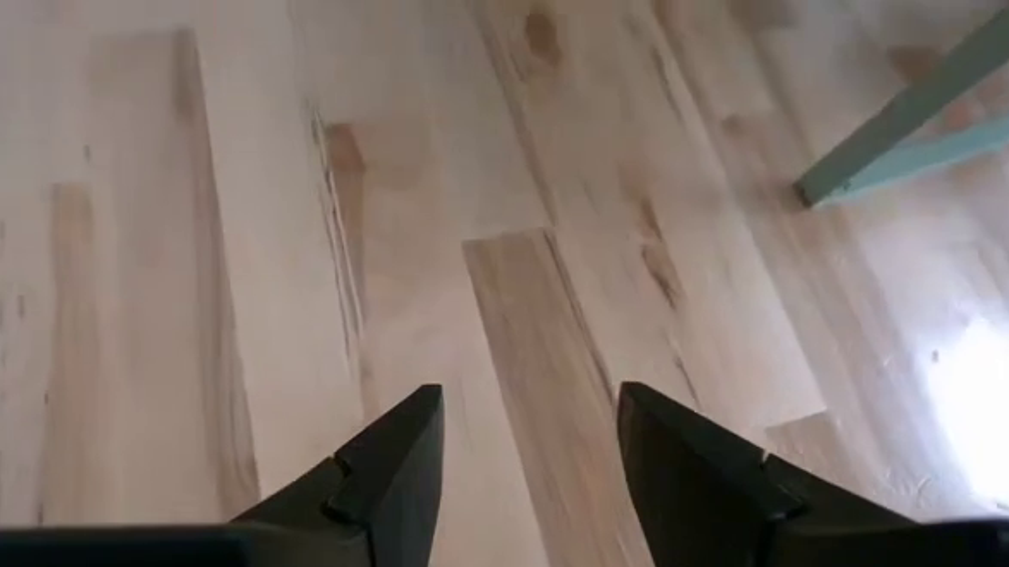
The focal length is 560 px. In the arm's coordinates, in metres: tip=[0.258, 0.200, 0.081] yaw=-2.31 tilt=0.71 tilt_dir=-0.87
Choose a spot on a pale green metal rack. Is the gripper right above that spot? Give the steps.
Pale green metal rack: pixel (870, 162)
Spot straight below the gripper: (486, 454)
Offset right in the image ≈ 0.153 m
Offset up in the image ≈ 0.115 m
Image right, in the arm's axes = (cos(yaw), sin(yaw)) = (cos(-2.31), sin(-2.31)) = (-0.674, -0.739)
Image up, in the arm's axes = (-sin(yaw), cos(yaw)) = (0.739, -0.674)
Move = offset right × image right + offset up × image up = 0.153 × (-0.674, -0.739) + 0.115 × (0.739, -0.674) = (-0.018, -0.191) m
Target = tip + move = (0.258, 0.200) + (-0.018, -0.191) = (0.240, 0.009) m
Distance to move = √((-0.018)² + (-0.191)²) = 0.192 m
Lined up (within 0.02 m)? 0.192 ≥ 0.02, so no
